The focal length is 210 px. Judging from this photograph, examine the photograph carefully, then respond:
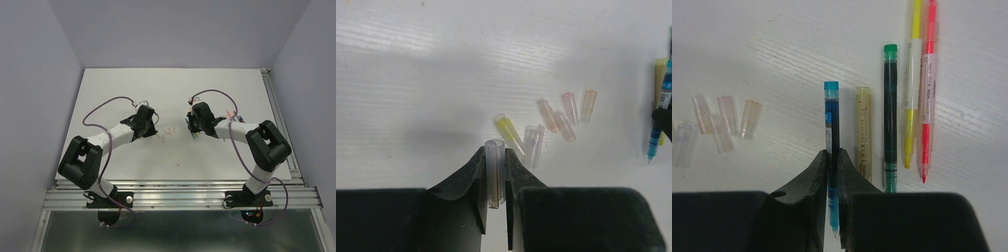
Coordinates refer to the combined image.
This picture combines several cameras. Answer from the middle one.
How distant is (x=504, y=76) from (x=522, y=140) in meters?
0.06

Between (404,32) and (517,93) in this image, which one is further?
(517,93)

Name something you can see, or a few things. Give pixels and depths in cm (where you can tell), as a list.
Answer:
- worktop (414, 63): 15.1 cm
- clear cap (495, 150)
- loose caps (549, 123): 19.9 cm

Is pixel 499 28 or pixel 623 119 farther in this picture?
pixel 623 119

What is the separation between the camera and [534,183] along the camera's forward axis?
0.08 metres

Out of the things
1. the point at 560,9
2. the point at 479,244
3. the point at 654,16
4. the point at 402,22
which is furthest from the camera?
the point at 654,16

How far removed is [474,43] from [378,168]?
0.13 m

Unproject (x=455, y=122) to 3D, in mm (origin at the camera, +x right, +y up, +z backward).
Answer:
(-42, 6, -172)

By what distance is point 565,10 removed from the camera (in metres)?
0.17

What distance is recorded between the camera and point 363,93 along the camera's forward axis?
147 millimetres

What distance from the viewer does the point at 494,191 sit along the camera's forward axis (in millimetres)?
128

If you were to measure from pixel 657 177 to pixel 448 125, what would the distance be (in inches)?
11.02

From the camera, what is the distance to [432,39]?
15.0 cm

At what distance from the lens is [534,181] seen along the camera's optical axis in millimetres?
85

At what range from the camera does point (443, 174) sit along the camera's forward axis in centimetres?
18.3

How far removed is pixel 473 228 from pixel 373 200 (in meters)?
0.04

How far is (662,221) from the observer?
30.8 centimetres

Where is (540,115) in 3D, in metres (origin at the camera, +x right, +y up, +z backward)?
(0.033, 0.013, -0.194)
